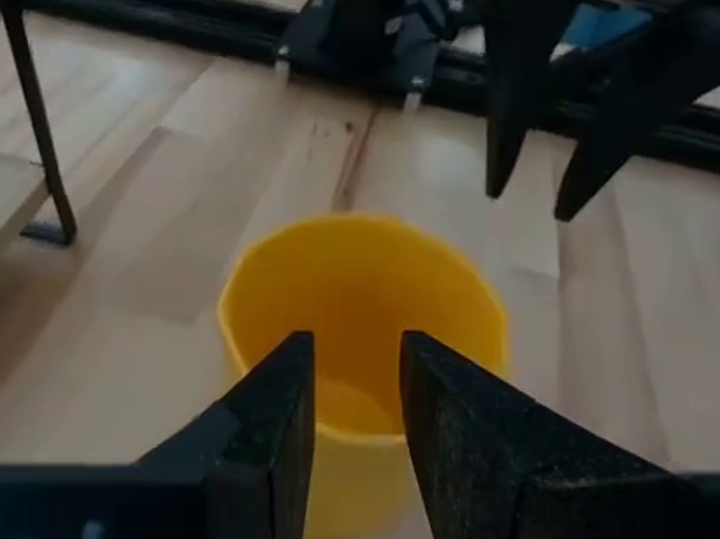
fingers to the yellow mug how far
Measure in mm. Number only.

105

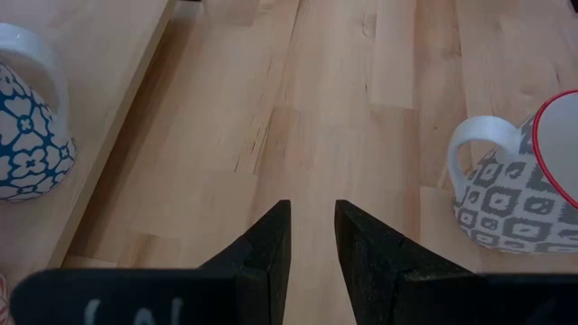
fingers to the mug near (37, 143) how far
Measure in mm. Number only.

180

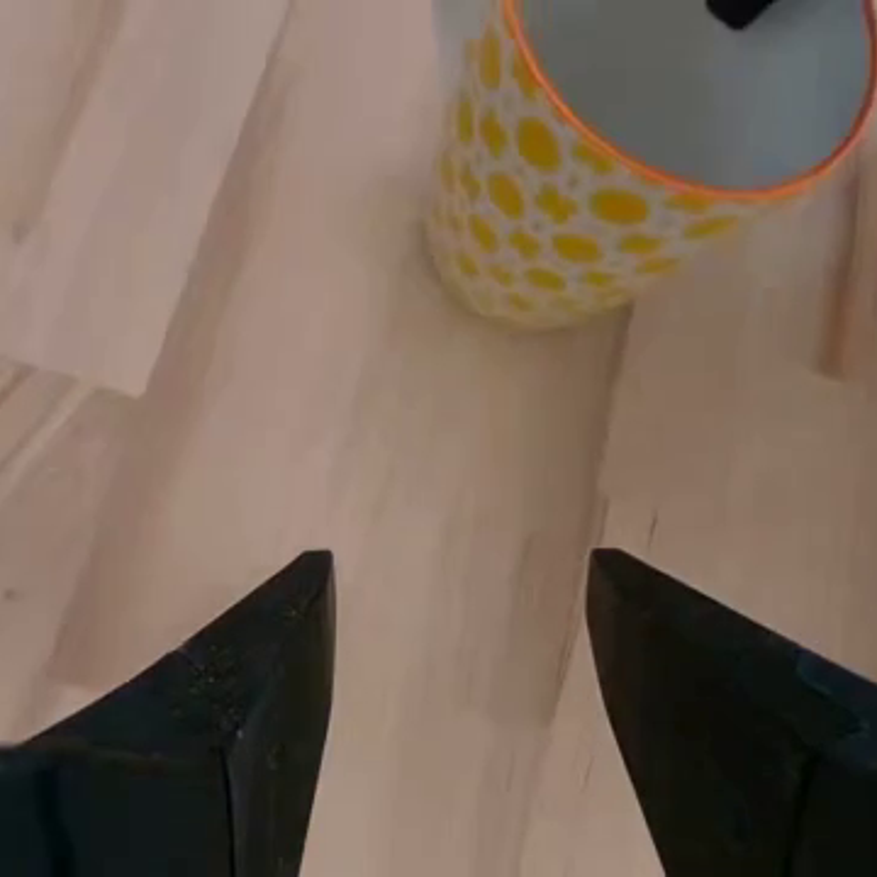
fingers to the yellow-patterned mug how far
Measure in mm. Number only.

147

